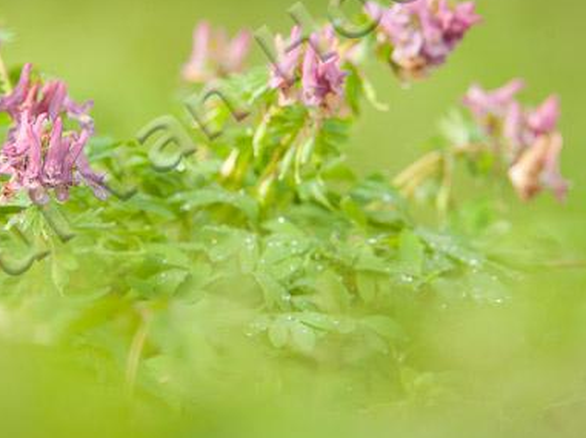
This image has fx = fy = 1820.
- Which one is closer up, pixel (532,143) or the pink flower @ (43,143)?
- The pink flower @ (43,143) sits closer.
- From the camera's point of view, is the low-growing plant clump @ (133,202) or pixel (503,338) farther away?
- The low-growing plant clump @ (133,202), by depth.
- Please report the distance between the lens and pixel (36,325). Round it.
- Roughly 0.65m from the viewpoint.
